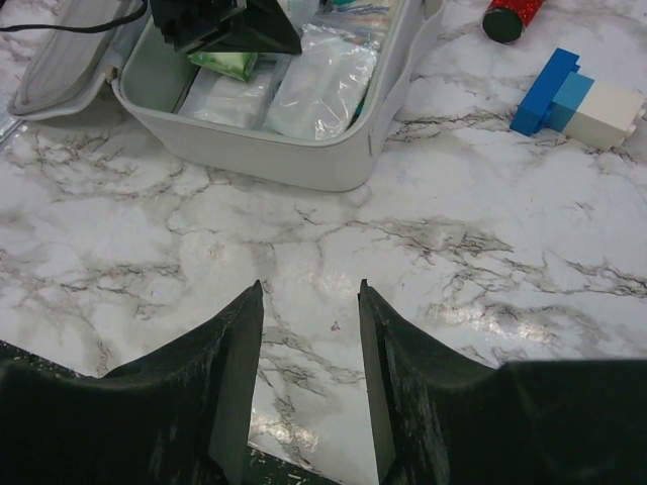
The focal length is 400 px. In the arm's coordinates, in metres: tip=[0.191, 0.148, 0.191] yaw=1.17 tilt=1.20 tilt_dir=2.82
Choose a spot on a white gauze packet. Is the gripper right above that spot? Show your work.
White gauze packet: at (325, 85)
Where the gripper would land: (360, 339)
Offset right in the image ~ -0.016 m
Offset up in the image ~ 0.199 m
Image right, in the arm's axes = (cos(yaw), sin(yaw)) = (cos(1.17), sin(1.17)) = (0.390, 0.921)
Image up, in the arm's axes = (-sin(yaw), cos(yaw)) = (-0.921, 0.390)
Move = offset right * image right + offset up * image up = -0.016 * (0.390, 0.921) + 0.199 * (-0.921, 0.390) = (-0.190, 0.063) m
New position = tip + move = (0.191, 0.148) + (-0.190, 0.063) = (0.001, 0.211) m
Length of the move = sqrt((-0.190)**2 + 0.063**2) = 0.200 m
Lined up (within 0.02 m)? 0.200 >= 0.02, so no
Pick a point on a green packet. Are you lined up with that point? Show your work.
Green packet: at (237, 65)
Where the gripper would land: (360, 339)
Offset right in the image ~ -0.101 m
Offset up in the image ~ 0.247 m
Image right, in the arm's axes = (cos(yaw), sin(yaw)) = (cos(1.17), sin(1.17)) = (0.390, 0.921)
Image up, in the arm's axes = (-sin(yaw), cos(yaw)) = (-0.921, 0.390)
Move = offset right * image right + offset up * image up = -0.101 * (0.390, 0.921) + 0.247 * (-0.921, 0.390) = (-0.267, 0.003) m
New position = tip + move = (0.191, 0.148) + (-0.267, 0.003) = (-0.076, 0.151) m
Length of the move = sqrt((-0.267)**2 + 0.003**2) = 0.267 m
Lined up (within 0.02 m)? 0.267 >= 0.02, so no
